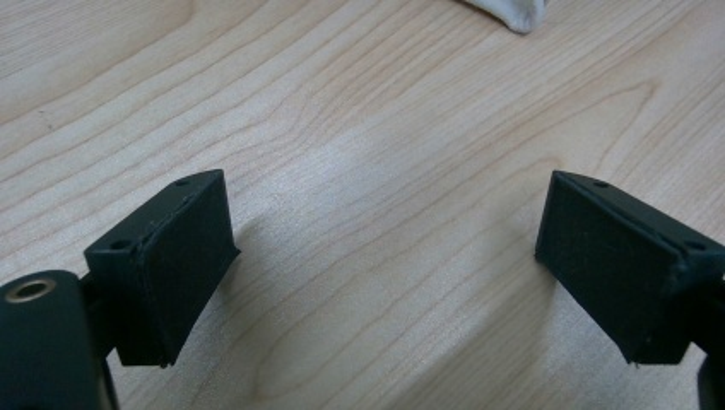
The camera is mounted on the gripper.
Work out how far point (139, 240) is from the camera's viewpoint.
6.2 cm
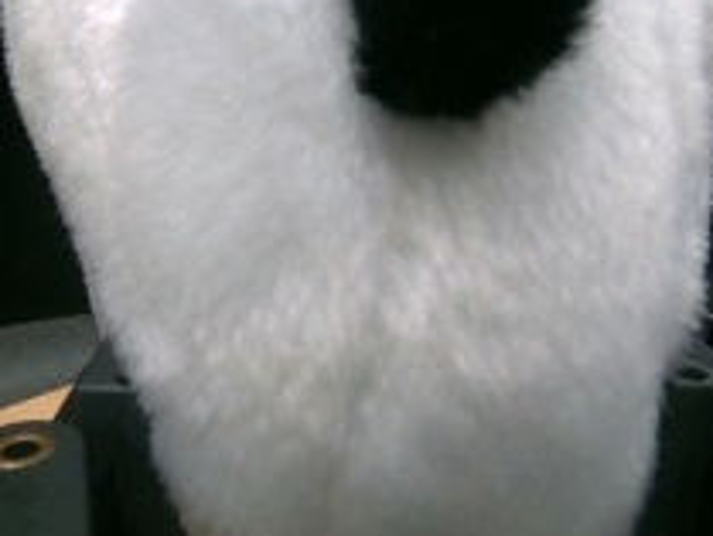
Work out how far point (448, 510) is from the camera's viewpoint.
6.4 cm
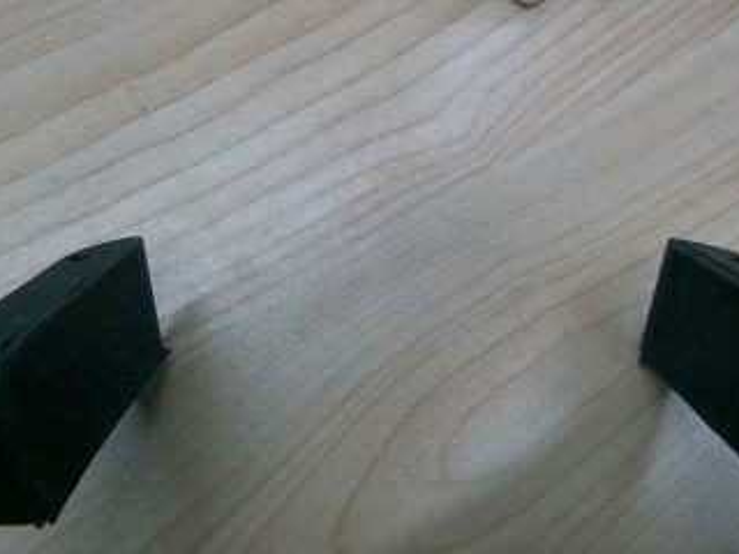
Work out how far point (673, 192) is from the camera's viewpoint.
11.1 cm
